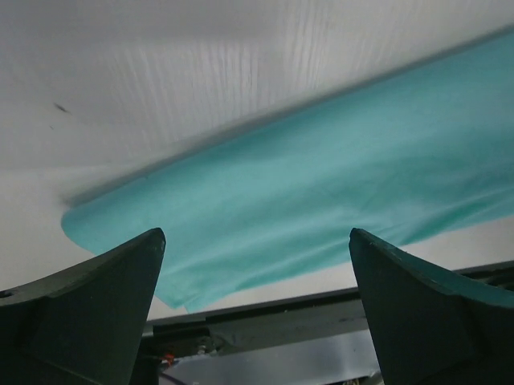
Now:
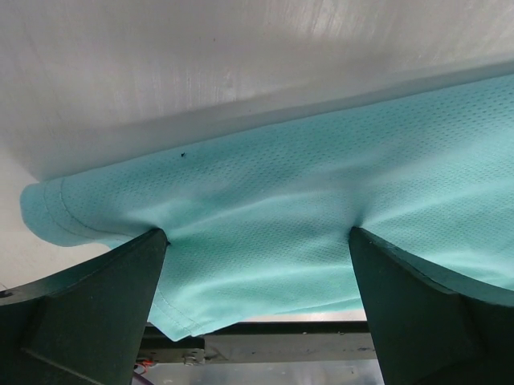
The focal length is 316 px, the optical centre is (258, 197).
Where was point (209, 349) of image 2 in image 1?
[215, 338]
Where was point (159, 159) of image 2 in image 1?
[137, 199]
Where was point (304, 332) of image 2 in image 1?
[286, 310]
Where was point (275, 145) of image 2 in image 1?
[192, 181]
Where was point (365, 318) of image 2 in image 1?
[325, 290]
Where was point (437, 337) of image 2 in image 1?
on the gripper
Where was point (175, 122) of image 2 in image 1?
[140, 180]
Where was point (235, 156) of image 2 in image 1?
[174, 190]
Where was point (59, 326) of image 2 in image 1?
on the gripper
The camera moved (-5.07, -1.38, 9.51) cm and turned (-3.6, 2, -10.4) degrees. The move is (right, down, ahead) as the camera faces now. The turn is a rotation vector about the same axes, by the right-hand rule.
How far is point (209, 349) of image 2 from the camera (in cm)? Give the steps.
In image 1: (215, 338)
Lens distortion: small
Corrected for the turn = (215, 338) rotated by (3.6, -2, 10.4) degrees = (182, 305)
Shift in y = 305 − 349 = -44 px
Pixels from centre = 305 − 197 = 108 px
Depth = (focal length × move down − pixels from centre × move ahead) / shift = (316 × (-1.38) − 108 × 9.51) / (-44) = (-436.08 − 1027.08) / (-44) = -1463.16 / (-44) = 33.3 cm
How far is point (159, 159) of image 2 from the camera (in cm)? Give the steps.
In image 1: (137, 199)
Lens distortion: small
Corrected for the turn = (137, 199) rotated by (3.6, -2, 10.4) degrees = (127, 156)
Shift in x = 127 − 159 = -32 px
Pixels from centre = 127 − 258 = -131 px
Depth = (focal length × move right − pixels from centre × move ahead) / shift = (316 × (-5.07) − (-131) × 9.51) / (-32) = (-1602.12 − (-1245.81)) / (-32) = -356.31 / (-32) = 11.1 cm
